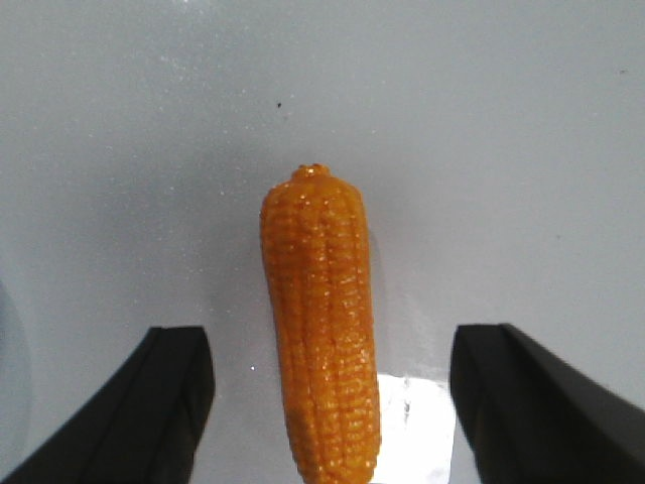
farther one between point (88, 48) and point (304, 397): point (88, 48)
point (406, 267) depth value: 0.23 m
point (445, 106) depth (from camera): 0.23 m
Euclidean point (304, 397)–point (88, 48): 0.18 m
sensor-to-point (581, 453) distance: 0.07 m
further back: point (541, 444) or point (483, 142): point (483, 142)
